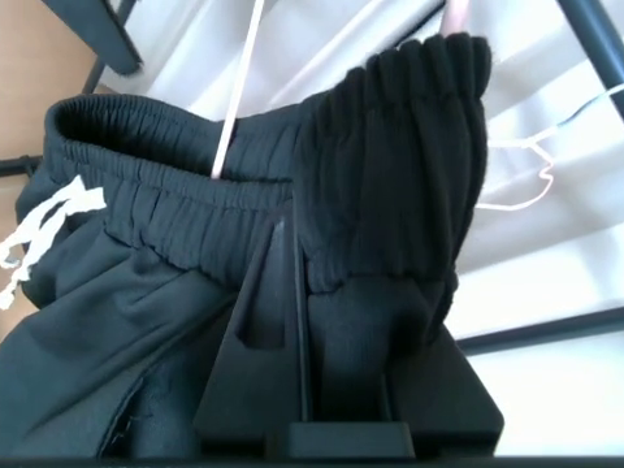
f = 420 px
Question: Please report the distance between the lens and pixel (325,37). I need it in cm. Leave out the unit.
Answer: 73

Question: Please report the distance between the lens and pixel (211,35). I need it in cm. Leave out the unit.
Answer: 88

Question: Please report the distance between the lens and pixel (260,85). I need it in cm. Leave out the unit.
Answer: 87

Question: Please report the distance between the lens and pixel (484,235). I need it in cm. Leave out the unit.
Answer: 69

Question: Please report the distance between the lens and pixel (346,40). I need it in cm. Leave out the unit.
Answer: 71

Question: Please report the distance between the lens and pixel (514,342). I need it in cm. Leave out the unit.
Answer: 70

